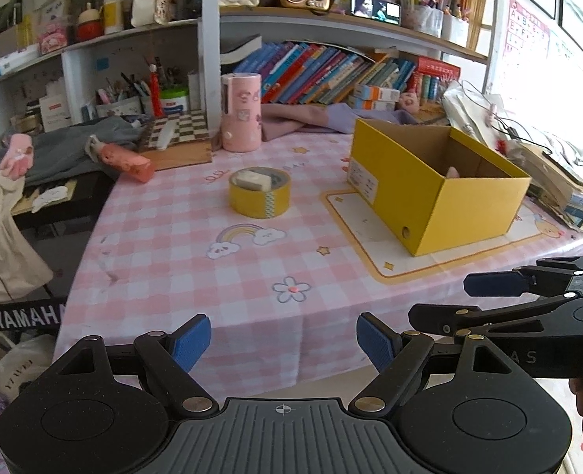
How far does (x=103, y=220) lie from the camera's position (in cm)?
38.9

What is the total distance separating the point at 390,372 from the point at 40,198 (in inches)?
24.41

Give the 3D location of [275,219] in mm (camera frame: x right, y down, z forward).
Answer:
(-23, -24, 408)

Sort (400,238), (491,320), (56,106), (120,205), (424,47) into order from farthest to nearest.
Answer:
(424,47) → (56,106) → (120,205) → (400,238) → (491,320)

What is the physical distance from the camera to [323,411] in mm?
57

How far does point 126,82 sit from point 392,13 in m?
0.807

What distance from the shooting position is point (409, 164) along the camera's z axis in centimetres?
34.3

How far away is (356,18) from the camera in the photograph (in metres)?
0.617

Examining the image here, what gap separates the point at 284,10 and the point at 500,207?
2.111ft

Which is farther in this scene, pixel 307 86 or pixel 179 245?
pixel 307 86

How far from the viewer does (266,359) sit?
0.320 metres

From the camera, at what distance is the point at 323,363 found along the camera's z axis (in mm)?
366

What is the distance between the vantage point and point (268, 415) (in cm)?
5.6

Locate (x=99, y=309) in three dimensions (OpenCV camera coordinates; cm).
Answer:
(-21.1, 7.7, 26.6)

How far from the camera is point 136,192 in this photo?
0.455m

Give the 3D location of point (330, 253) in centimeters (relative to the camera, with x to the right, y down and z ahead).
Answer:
(4.8, 2.0, 36.1)

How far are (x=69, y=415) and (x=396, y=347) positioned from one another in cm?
10.3

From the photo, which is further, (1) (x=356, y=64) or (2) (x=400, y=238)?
(1) (x=356, y=64)

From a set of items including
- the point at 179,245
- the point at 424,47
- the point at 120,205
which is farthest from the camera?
the point at 424,47

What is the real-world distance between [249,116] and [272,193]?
9.94 inches

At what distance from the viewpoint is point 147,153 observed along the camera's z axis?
0.486 metres

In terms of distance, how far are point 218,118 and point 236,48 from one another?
0.197 meters

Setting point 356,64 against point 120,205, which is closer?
point 120,205
